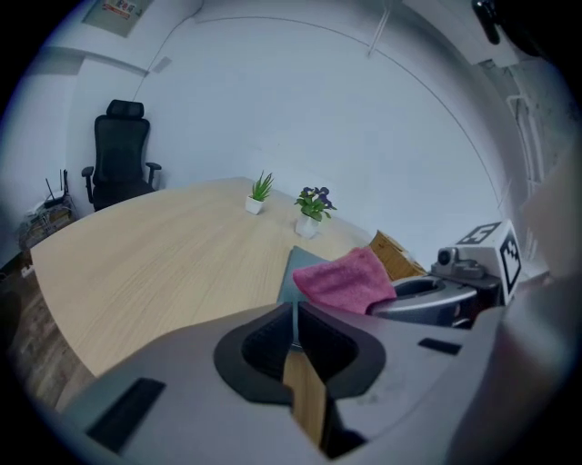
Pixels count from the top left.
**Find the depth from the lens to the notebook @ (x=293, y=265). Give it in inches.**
10.4

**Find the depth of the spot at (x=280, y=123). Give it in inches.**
31.3

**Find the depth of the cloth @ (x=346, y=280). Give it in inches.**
4.6

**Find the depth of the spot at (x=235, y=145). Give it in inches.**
34.5

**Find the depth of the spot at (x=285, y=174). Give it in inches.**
36.8

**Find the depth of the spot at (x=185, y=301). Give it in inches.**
5.3

